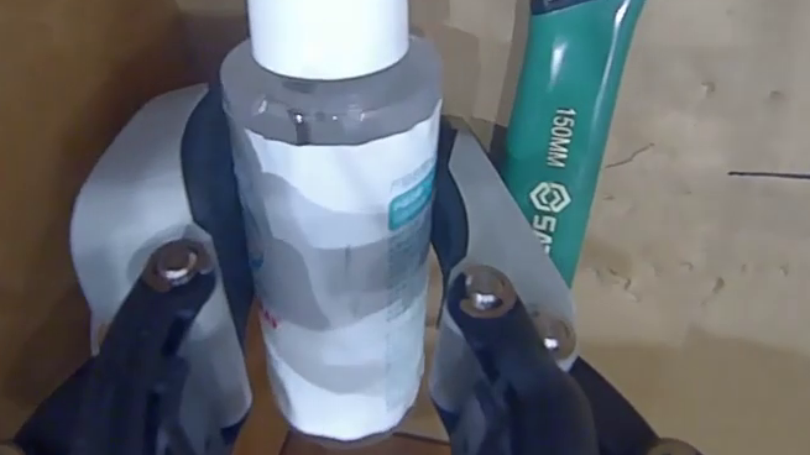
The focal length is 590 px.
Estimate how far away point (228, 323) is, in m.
0.095
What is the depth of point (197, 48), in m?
0.145
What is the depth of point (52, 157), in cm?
10.9
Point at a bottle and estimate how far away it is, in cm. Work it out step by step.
Location: (332, 88)
Endpoints: (222, 79), (440, 93)
Size in pixels = √((440 - 222)² + (93 - 79)²) = 218 px
True size ≈ 3.9 cm
Distance from the camera = focal length × true size / size in pixels = 590 × 3.9 / 218 = 10.6 cm
